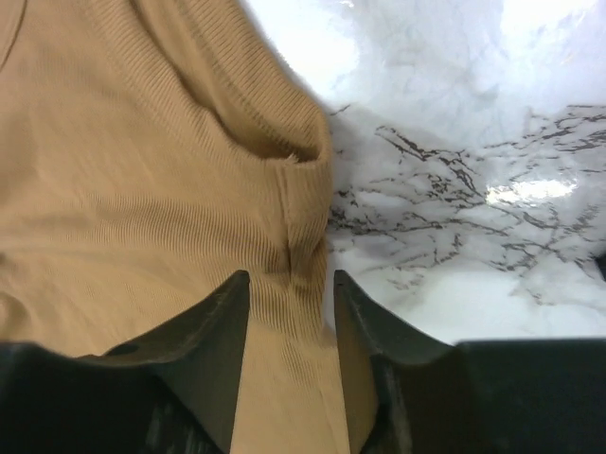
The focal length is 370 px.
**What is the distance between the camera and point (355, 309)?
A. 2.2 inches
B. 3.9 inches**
B. 3.9 inches

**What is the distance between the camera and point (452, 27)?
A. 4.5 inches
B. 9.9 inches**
A. 4.5 inches

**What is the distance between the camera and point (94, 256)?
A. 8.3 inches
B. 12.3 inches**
A. 8.3 inches

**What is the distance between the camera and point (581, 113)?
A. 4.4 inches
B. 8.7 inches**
A. 4.4 inches

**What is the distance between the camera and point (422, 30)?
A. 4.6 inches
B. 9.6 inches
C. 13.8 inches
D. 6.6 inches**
A. 4.6 inches

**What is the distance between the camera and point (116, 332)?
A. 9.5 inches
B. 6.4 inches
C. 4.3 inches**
A. 9.5 inches

